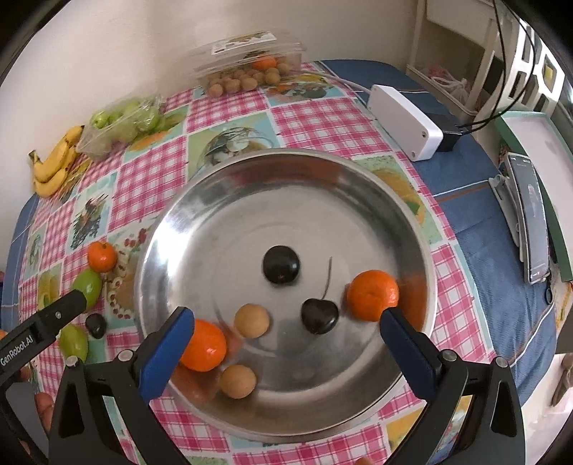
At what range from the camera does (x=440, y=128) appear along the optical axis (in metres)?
0.187

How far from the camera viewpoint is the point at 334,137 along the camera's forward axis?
232 mm

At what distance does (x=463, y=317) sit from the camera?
0.463 ft

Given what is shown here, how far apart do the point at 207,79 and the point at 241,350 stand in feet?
1.189

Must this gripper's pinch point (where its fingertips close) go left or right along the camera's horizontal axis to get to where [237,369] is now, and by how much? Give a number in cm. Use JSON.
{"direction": "left", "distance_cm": 3.5}

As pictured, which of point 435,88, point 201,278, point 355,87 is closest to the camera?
point 201,278

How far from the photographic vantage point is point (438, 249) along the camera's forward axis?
0.169 m

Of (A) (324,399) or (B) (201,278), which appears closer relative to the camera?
(A) (324,399)

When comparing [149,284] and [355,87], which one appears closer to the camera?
[149,284]

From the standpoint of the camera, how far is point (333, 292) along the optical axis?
0.166 meters

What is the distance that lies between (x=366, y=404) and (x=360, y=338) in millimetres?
53

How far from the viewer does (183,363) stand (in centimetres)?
12.8

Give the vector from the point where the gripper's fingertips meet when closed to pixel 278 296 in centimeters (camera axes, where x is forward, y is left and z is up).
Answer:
(4.0, 0.6, -0.3)

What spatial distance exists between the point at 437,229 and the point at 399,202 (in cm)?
6.4

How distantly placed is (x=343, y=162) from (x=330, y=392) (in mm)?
183

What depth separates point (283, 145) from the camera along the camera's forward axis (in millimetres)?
232

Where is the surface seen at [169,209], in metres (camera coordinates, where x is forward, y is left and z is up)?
(0.172, 0.101, 0.032)

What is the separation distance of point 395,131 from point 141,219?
1.044 ft

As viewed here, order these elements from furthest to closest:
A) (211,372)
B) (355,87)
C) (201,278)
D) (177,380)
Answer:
(355,87) > (201,278) > (211,372) > (177,380)

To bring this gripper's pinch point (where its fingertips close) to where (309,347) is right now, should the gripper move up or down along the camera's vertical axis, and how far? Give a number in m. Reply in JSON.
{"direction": "down", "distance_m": 0.040}

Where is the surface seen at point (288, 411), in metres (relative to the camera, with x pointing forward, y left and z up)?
(0.124, -0.002, -0.118)

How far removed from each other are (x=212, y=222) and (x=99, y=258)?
133 millimetres

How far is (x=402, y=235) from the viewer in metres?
0.154

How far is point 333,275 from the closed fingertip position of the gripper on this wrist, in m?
0.058

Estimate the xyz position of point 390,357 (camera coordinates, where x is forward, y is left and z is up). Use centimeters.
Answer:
(12.9, -7.5, -8.0)

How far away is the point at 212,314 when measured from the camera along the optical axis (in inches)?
6.56
